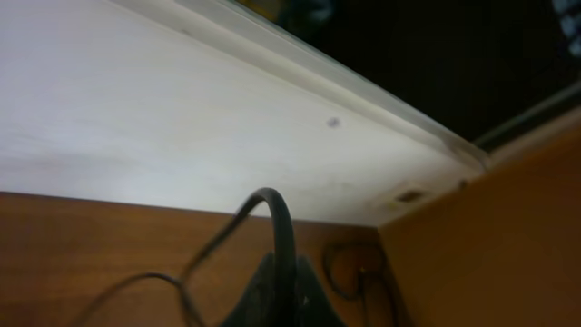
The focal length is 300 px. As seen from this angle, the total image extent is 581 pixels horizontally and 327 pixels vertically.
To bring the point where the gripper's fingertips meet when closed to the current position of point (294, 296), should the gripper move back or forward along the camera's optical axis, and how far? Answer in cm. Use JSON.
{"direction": "back", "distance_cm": 2.7}

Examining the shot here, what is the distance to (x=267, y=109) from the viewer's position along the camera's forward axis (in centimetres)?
38.7

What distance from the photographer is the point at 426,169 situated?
668 mm

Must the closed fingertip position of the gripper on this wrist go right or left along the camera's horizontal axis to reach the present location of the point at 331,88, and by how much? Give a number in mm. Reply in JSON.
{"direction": "right", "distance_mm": 56}

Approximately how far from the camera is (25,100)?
299 millimetres

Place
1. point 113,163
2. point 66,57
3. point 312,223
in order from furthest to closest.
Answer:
point 312,223 → point 113,163 → point 66,57

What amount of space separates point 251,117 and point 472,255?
2.396ft

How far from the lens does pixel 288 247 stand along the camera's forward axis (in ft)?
0.295

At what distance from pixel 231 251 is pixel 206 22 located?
45.3cm

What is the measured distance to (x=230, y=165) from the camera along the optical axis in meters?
0.483

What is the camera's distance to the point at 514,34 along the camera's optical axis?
1.661 ft

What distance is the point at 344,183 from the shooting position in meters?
0.638

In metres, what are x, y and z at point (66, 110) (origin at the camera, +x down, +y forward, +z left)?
(-0.059, 0.320, 0.247)

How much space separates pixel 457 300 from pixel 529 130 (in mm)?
480

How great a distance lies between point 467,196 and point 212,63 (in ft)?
2.602

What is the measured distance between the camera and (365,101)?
1.464 feet

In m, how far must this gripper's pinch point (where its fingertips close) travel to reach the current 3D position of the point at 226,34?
0.267

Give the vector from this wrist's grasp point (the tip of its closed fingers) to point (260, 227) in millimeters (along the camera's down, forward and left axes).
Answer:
(113, 589, 69)

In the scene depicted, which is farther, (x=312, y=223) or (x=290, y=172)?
(x=312, y=223)

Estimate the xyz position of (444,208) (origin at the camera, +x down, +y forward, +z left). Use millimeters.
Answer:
(130, 861, -449)

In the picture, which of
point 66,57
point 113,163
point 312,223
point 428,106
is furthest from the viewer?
point 312,223

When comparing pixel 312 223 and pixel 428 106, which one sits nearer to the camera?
pixel 428 106

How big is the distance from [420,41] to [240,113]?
0.325 m

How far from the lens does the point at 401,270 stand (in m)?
0.921

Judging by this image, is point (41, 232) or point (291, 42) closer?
point (291, 42)

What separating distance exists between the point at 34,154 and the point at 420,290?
37.27 inches

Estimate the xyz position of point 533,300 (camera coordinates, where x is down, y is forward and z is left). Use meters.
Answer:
(0.311, 0.667, -0.553)
